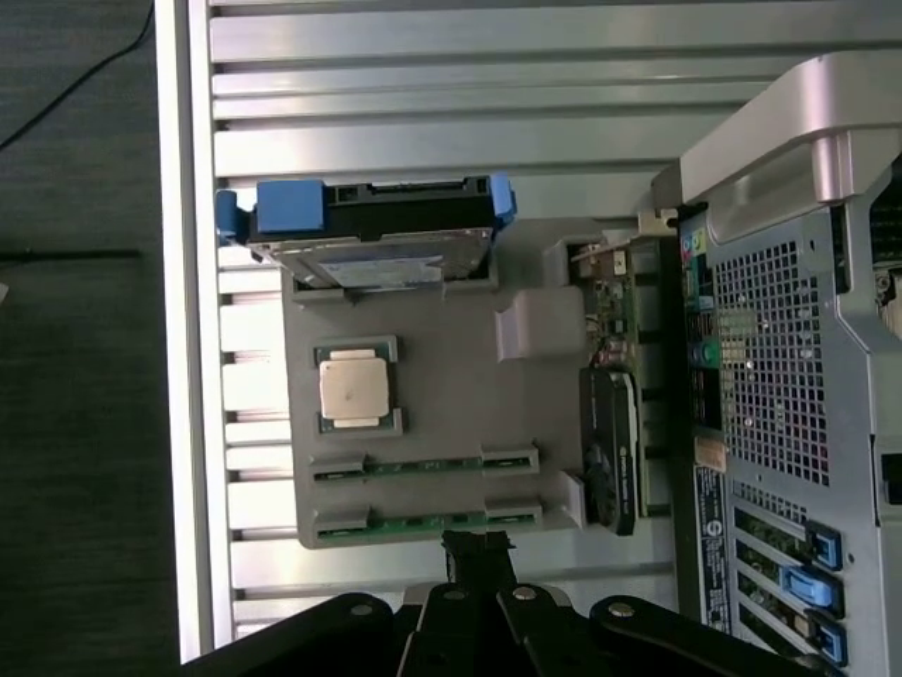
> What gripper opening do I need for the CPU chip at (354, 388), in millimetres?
43 millimetres
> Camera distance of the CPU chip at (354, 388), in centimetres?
35.5 centimetres
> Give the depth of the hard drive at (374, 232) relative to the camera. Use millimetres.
224 millimetres
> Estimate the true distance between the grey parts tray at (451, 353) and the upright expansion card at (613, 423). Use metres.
0.118 metres
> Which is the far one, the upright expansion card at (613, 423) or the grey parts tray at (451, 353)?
the grey parts tray
